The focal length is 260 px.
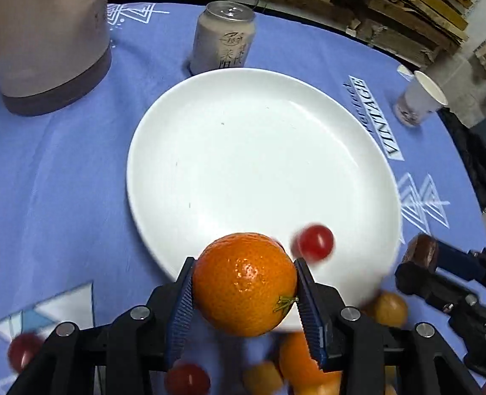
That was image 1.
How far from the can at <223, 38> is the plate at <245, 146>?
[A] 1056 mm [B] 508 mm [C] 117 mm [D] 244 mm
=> [C]
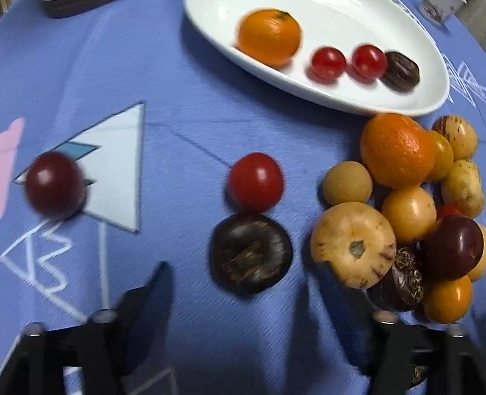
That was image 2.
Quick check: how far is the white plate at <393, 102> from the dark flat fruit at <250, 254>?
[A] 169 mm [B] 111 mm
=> [A]
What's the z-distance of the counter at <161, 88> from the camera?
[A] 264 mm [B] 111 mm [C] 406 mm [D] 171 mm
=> [D]
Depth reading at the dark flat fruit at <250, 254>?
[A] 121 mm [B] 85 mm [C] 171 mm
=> [A]
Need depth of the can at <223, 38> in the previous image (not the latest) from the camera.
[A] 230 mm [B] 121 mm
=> [A]
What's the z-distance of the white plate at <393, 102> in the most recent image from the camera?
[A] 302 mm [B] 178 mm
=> [B]
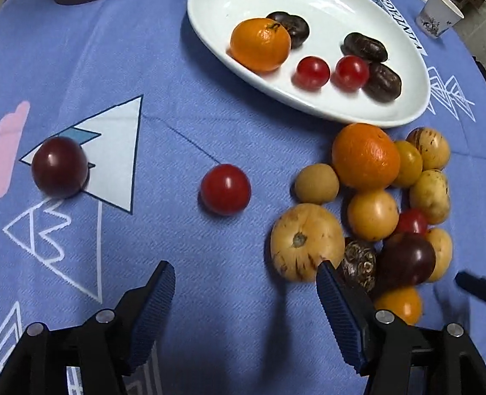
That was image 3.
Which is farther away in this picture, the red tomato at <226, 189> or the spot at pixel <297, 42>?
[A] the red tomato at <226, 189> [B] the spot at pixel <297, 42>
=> [B]
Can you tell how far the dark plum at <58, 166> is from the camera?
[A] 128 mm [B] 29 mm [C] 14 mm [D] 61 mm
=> [A]
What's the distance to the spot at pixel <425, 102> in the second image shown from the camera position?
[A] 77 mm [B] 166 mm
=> [B]
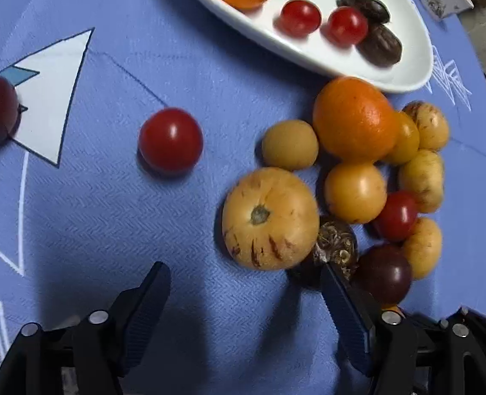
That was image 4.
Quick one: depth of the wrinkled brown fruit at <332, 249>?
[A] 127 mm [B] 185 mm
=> [A]
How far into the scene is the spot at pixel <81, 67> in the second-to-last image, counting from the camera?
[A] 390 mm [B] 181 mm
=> [B]
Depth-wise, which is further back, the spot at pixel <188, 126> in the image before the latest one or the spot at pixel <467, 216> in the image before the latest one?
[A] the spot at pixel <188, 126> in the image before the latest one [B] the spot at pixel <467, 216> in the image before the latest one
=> [B]
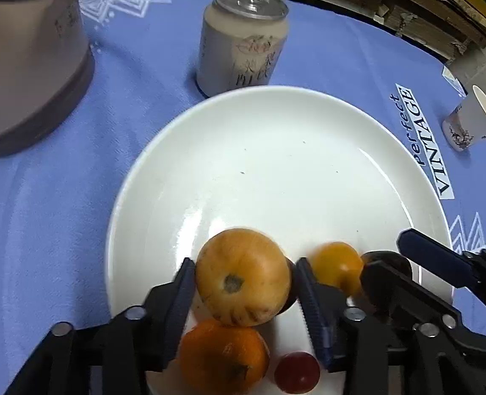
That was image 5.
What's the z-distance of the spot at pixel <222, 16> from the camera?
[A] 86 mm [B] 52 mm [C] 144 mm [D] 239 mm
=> [C]
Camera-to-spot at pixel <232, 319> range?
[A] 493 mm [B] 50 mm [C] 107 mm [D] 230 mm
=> [C]
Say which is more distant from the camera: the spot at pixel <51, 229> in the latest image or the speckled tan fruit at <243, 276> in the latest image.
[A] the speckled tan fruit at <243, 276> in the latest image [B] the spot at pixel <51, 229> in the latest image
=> [B]
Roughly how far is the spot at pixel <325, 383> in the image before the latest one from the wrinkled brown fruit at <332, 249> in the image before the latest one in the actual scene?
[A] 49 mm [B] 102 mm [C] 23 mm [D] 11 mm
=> [B]
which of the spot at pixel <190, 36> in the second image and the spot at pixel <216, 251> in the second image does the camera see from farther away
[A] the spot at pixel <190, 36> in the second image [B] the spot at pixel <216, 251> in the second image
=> [A]
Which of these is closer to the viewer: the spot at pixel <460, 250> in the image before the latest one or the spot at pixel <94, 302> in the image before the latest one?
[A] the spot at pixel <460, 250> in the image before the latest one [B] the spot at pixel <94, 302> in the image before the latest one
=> [B]
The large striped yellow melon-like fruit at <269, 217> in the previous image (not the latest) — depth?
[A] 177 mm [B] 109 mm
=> [B]
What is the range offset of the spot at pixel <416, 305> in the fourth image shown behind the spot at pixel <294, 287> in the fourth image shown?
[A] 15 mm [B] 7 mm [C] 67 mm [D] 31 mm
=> [D]
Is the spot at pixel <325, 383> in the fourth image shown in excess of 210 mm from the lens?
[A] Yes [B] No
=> [B]
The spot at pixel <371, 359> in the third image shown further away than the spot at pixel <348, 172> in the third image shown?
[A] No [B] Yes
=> [A]
